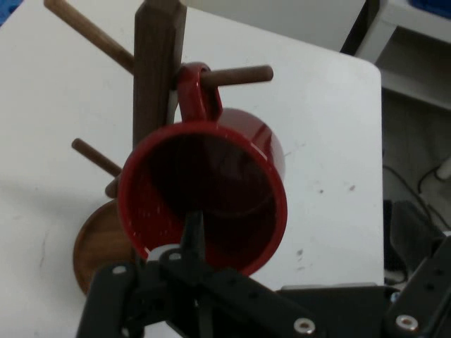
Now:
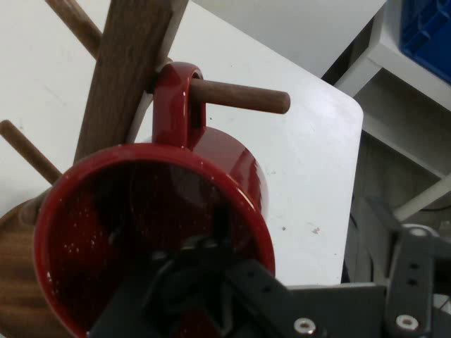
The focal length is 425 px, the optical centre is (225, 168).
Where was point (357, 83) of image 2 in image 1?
[377, 46]
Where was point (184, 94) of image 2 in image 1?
[197, 84]
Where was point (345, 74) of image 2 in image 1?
[364, 40]
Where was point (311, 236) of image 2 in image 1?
[348, 194]
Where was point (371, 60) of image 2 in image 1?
[384, 22]
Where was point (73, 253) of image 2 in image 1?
[146, 217]
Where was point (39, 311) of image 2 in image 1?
hidden
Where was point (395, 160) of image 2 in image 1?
[435, 113]
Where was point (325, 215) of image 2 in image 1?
[358, 172]
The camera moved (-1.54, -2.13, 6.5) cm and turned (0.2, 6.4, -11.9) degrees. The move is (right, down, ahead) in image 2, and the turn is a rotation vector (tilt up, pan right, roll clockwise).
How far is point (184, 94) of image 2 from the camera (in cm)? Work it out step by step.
In image 1: (197, 84)
Lens distortion: small
With the camera's turn undone = (197, 84) rotated by (-0.2, -6.4, 11.9) degrees = (167, 76)
Shift in y = 76 - 94 = -18 px
Pixels from centre = 76 - 168 = -92 px
Depth = (focal length * move down - pixels from centre * move ahead) / shift = (425 * (-2.13) - (-92) * 6.5) / (-18) = (-905.25 - (-598)) / (-18) = -307.25 / (-18) = 17.1 cm
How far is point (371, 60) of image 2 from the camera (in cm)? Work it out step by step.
In image 1: (384, 22)
Lens distortion: small
With the camera's turn undone = (384, 22) rotated by (-0.2, -6.4, 11.9) degrees = (357, 59)
Shift in x = 357 - 371 = -14 px
Pixels from centre = 357 - 225 = 132 px
Depth = (focal length * move right - pixels from centre * move ahead) / shift = (425 * (-1.54) - 132 * 6.5) / (-14) = (-654.5 - 858) / (-14) = -1512.5 / (-14) = 108.0 cm
